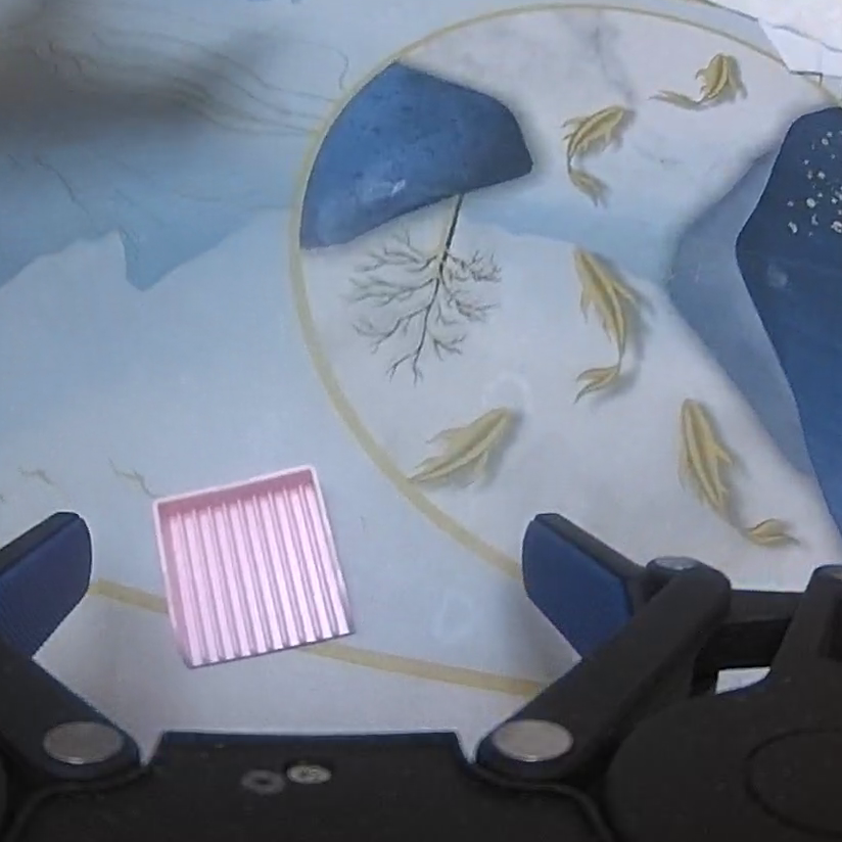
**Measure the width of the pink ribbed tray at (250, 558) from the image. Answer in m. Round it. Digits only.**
0.04

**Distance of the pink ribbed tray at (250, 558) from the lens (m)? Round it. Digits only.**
0.19

